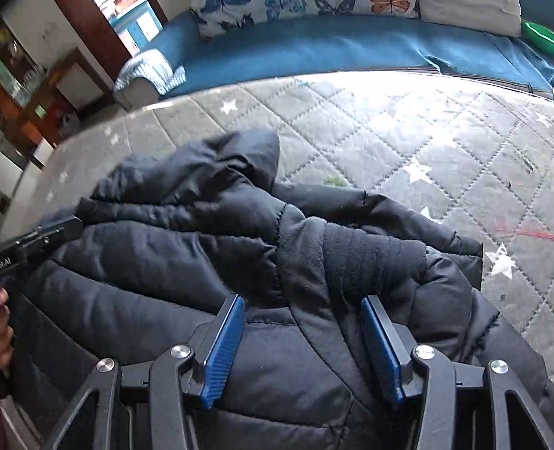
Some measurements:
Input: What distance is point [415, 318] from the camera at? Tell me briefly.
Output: It's 105 millimeters away.
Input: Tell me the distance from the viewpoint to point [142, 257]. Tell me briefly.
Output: 146 millimeters or so.
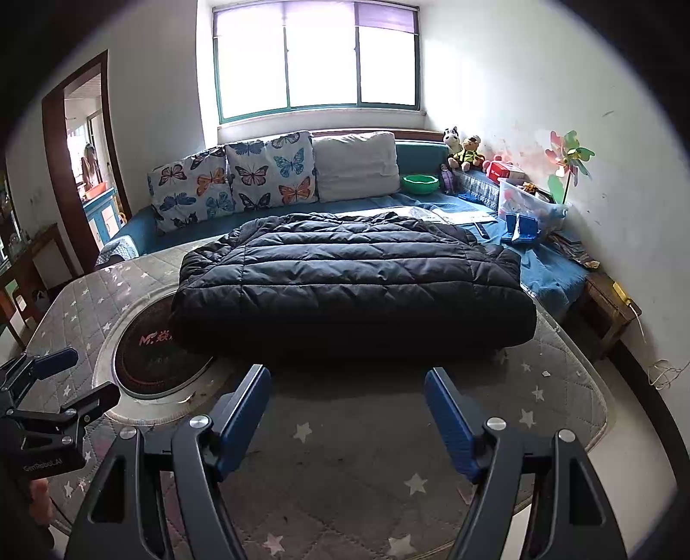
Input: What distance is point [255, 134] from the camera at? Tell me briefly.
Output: It's 1941 millimeters away.
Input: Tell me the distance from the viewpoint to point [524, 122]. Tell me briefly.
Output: 1127 millimeters or so.
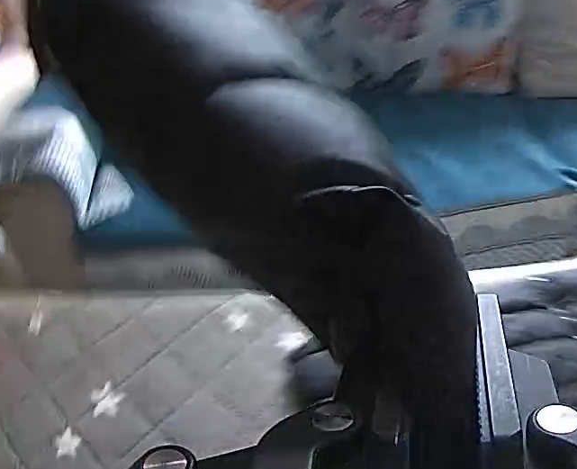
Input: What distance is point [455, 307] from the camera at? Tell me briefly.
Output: It's 96 millimeters away.
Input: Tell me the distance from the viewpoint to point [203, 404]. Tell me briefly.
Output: 409 millimeters or so.
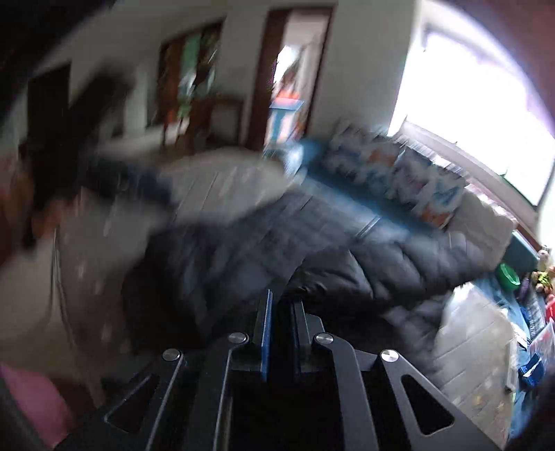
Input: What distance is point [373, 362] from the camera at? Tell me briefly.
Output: It's 65 millimeters away.
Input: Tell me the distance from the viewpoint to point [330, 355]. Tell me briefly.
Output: 66 millimeters or so.
